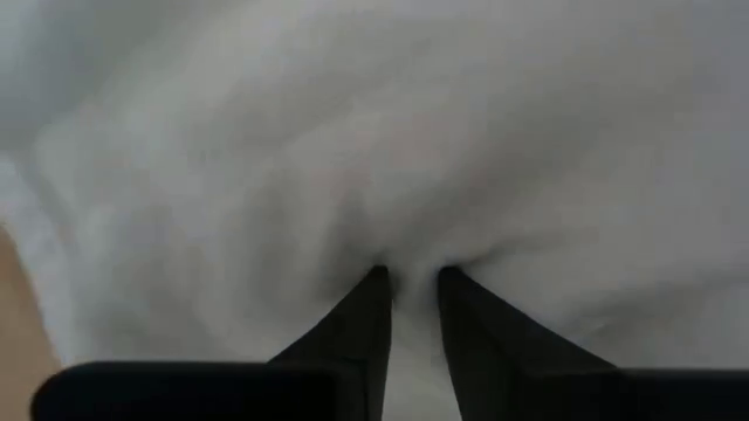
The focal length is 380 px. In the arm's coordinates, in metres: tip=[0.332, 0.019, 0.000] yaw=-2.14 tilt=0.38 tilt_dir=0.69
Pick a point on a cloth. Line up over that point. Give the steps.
Cloth: at (261, 145)
Where the gripper would land: (421, 266)
Offset right in the picture ≈ -0.055 m
Offset up in the picture ≈ 0.035 m
Picture right, in the arm's axes = (cos(yaw), sin(yaw)) = (cos(-2.14), sin(-2.14)) = (-0.539, -0.842)
Picture up, in the arm's axes = (-sin(yaw), cos(yaw)) = (0.842, -0.539)
Move = offset right * picture right + offset up * picture up = -0.055 * (-0.539, -0.842) + 0.035 * (0.842, -0.539) = (0.059, 0.027) m
Target = tip + move = (0.332, 0.019) + (0.059, 0.027) = (0.391, 0.046) m
Length of the move = sqrt(0.059^2 + 0.027^2) = 0.065 m
Lined up to begin with (within 0.02 m)? 0.065 >= 0.02, so no
